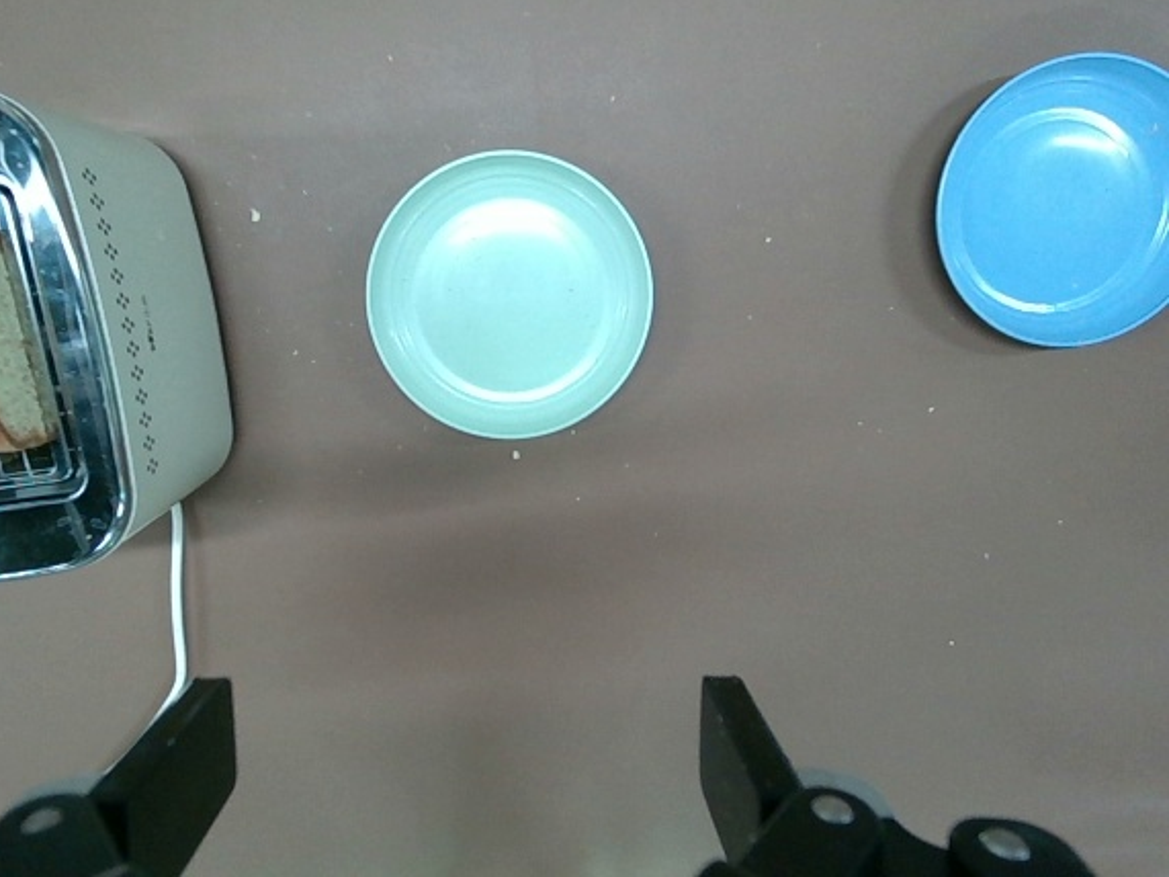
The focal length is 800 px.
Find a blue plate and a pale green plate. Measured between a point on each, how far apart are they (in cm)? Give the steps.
Blue plate: at (1057, 203), depth: about 55.7 cm
Pale green plate: at (508, 296), depth: about 56.7 cm
Gap in the image plane: about 39.4 cm
Depth gap = 56.7 - 55.7 = 1.0 cm
Total distance = sqrt(gap in the image plane^2 + depth gap^2) = sqrt(39.4^2 + 1.0^2) = 39.4 cm
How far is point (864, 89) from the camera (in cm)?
55.1
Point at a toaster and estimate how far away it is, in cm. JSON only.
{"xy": [146, 326], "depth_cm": 45.0}
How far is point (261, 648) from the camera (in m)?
0.620
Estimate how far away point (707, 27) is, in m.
0.543
